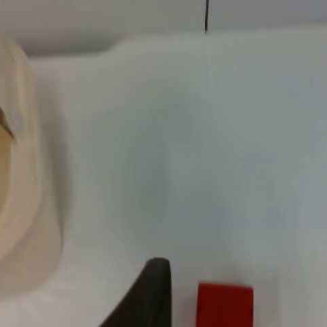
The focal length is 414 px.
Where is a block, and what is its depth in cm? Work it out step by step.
Location: (224, 304)
Opposite edges: (196, 304), (252, 304)
Apparent size = 252 - 196 = 56 px
Real size ≈ 4.8 cm
Distance = focal length * real size / apparent size = 414 * 4.8 / 56 = 35.5 cm
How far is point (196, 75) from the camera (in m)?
0.56
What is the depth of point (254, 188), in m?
0.47
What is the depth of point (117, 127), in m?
0.52
